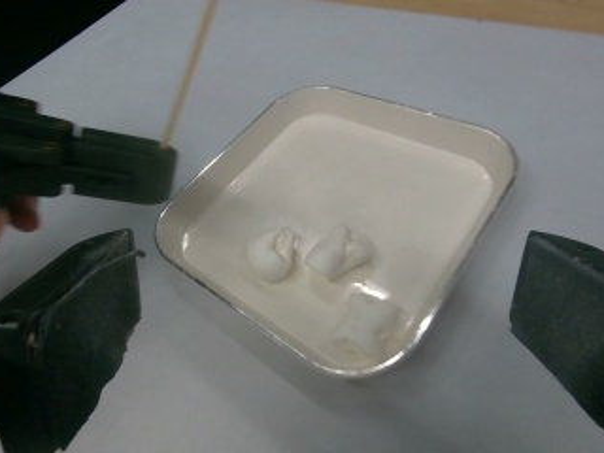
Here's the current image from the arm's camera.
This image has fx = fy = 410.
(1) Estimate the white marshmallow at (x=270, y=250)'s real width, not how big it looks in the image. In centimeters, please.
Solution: 2.2 cm
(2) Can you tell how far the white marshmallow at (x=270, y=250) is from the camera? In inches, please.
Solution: 7.9 in
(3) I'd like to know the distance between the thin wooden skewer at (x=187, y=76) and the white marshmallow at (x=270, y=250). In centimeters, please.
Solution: 21.7 cm
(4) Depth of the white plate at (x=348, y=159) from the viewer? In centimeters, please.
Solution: 24.4 cm
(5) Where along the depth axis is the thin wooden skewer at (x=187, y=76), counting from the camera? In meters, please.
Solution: 0.350 m
